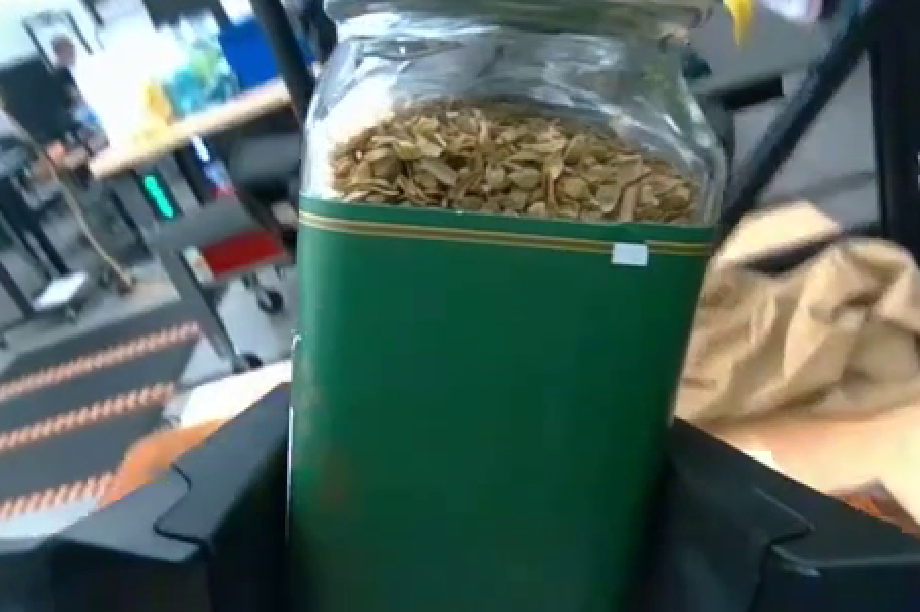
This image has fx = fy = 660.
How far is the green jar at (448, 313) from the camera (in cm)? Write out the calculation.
Real size ≈ 4.0 cm
Edges: (301, 307), (691, 324)
Size in pixels = √((691 - 301)² + (324 - 307)²) = 390 px
Depth = focal length × real size / size in pixels = 660 × 4.0 / 390 = 6.8 cm
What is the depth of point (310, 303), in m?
0.07
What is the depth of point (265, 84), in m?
2.17
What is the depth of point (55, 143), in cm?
443.4
